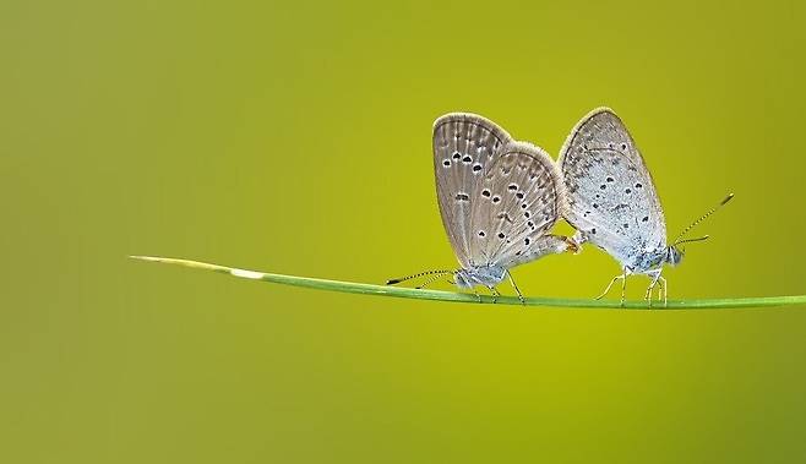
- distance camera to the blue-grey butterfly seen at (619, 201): 113 millimetres
